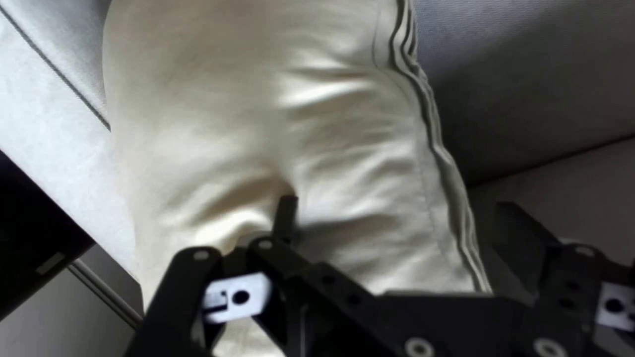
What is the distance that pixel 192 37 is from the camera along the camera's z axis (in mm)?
174

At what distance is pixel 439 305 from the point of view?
9.2cm

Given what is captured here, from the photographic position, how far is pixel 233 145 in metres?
0.16

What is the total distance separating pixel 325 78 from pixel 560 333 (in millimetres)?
131

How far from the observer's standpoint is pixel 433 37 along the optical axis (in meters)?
0.28

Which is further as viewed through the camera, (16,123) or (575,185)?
(16,123)

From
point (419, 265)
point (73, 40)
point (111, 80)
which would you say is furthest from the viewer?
point (73, 40)

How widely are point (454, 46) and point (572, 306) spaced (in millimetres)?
238

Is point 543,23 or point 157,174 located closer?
point 157,174

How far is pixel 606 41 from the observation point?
244mm

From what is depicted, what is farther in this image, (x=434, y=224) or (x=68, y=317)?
(x=68, y=317)

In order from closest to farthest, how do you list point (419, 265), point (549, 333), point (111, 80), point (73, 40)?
1. point (549, 333)
2. point (419, 265)
3. point (111, 80)
4. point (73, 40)

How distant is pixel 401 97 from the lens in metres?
0.18

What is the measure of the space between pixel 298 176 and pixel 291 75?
47 mm

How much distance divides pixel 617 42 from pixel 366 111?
0.20m

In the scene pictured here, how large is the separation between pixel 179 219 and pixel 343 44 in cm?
11.3

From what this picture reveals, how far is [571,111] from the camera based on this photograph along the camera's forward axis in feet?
0.91

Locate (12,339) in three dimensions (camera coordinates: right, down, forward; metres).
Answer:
(-0.735, 0.382, 0.869)

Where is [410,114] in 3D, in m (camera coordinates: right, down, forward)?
(0.044, -0.031, 0.176)

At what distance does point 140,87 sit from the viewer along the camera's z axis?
0.18 metres

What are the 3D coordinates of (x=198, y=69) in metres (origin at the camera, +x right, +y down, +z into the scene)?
(-0.057, -0.052, 0.171)

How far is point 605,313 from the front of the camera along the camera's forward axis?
0.11 meters
